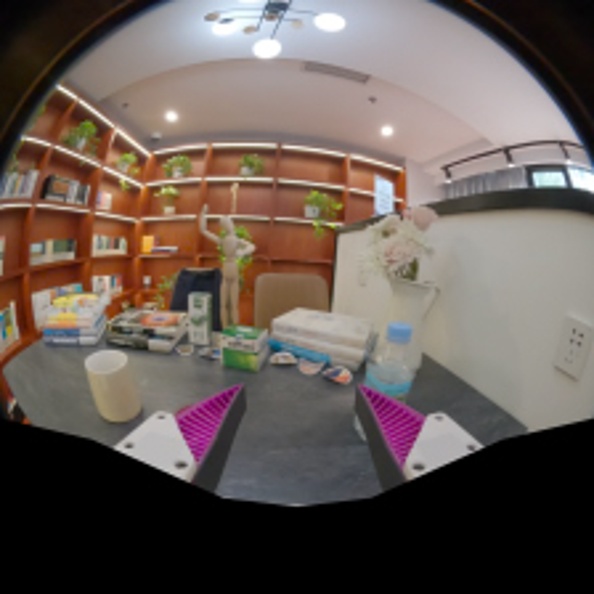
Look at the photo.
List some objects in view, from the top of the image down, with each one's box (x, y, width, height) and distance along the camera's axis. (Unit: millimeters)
1. green potted plant: [162, 154, 29, 24], 1988 mm
2. green potted plant: [239, 154, 24, 24], 2155 mm
3. green potted plant: [154, 186, 26, 29], 2074 mm
4. green potted plant: [305, 191, 37, 48], 2271 mm
5. wooden mannequin figure: [199, 204, 56, 125], 521 mm
6. white flower vase: [305, 204, 13, 16], 2271 mm
7. beige chair: [255, 273, 74, 58], 1170 mm
8. green potted plant: [154, 273, 24, 37], 2235 mm
9. white flower vase: [385, 278, 53, 93], 453 mm
10. green and white box: [188, 292, 24, 53], 540 mm
11. book: [270, 308, 104, 42], 516 mm
12. book: [109, 310, 79, 27], 517 mm
13. clear plastic water bottle: [355, 321, 59, 119], 251 mm
14. green and white box: [220, 326, 48, 27], 452 mm

